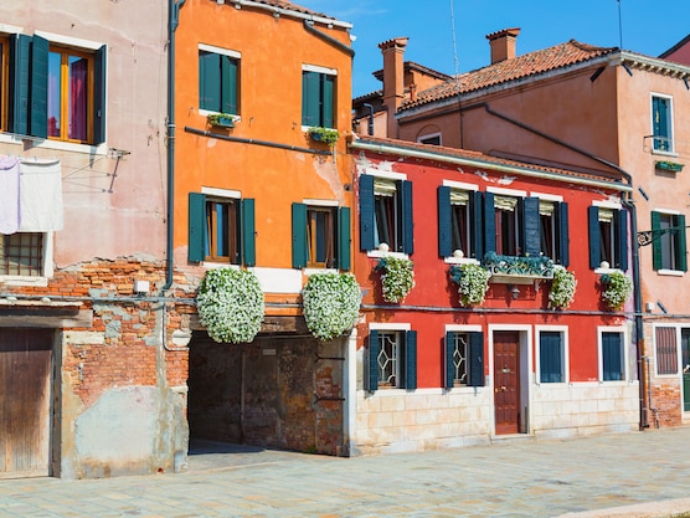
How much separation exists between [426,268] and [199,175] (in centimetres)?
547

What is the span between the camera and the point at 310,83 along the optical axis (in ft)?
62.3

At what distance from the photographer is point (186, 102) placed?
56.0 ft

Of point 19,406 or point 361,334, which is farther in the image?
point 361,334

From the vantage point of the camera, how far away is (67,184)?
50.7 feet

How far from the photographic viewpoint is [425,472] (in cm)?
1643

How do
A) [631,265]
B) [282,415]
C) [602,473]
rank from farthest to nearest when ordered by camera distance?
[631,265] > [282,415] > [602,473]

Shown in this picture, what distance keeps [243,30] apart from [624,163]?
36.2 feet

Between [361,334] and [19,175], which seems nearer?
[19,175]

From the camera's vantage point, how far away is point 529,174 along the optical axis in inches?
877

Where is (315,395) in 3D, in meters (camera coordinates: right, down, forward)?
(-0.57, 2.65, 19.29)

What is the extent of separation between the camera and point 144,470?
52.4 feet

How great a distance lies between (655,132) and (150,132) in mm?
14275

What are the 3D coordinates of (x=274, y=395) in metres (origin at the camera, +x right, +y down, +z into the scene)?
(-1.43, 2.78, 20.21)

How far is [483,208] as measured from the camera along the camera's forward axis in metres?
21.4

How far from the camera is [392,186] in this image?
19992mm

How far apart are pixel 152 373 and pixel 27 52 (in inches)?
213

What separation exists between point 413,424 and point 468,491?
5.28 meters

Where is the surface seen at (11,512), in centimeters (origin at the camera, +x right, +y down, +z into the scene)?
(-411, 312, 1222)

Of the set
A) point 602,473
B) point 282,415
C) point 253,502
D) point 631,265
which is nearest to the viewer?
point 253,502

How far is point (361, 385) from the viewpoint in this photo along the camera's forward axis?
746 inches

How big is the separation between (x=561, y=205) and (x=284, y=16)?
8.16 m

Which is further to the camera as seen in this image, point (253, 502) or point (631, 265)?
point (631, 265)
